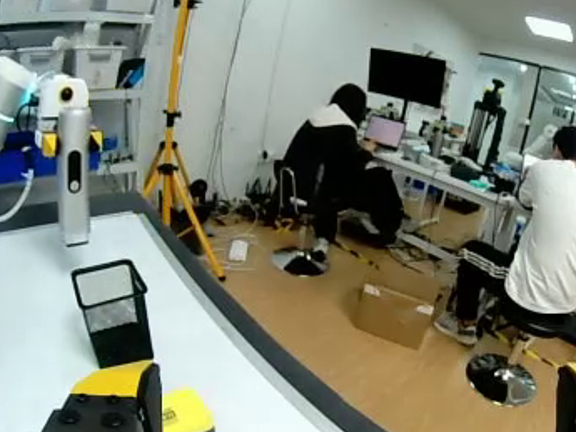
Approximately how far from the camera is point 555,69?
386.9cm

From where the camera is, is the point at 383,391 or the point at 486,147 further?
the point at 486,147

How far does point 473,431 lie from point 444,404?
17.9cm

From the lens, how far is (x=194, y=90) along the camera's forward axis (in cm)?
252.4

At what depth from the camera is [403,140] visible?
7.169ft

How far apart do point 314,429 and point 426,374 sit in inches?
52.02

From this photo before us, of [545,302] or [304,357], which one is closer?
[545,302]

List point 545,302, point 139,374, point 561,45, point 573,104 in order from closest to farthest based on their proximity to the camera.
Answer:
1. point 139,374
2. point 545,302
3. point 561,45
4. point 573,104

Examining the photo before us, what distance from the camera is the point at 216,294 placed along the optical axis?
51.9 cm

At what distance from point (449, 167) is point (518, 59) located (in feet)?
13.840

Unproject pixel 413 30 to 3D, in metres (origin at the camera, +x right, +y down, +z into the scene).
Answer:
(1.457, -2.332, 3.751)

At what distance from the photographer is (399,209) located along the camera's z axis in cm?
222.9

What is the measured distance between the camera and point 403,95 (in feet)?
7.894

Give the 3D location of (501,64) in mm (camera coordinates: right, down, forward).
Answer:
(3271, -2473, 4458)

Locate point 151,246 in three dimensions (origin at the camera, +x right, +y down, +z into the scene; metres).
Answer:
(-0.259, 0.054, 0.625)

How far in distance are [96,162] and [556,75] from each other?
5797mm

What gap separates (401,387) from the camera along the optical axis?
4.275 feet

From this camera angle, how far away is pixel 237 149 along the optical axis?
2.948 m

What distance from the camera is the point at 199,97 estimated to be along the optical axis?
8.427 feet

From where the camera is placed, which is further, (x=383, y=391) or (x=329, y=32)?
(x=329, y=32)

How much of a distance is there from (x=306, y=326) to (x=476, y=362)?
0.854 m

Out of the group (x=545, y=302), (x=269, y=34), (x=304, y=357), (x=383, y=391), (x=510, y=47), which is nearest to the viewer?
(x=545, y=302)

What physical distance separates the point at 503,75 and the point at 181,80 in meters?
4.796
